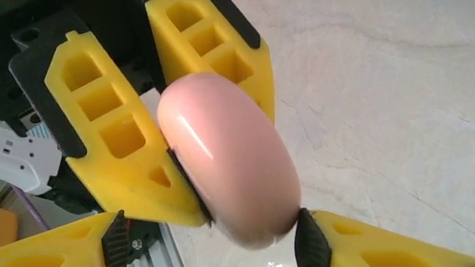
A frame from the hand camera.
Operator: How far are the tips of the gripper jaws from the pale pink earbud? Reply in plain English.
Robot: 2.3 cm from the fingertips.
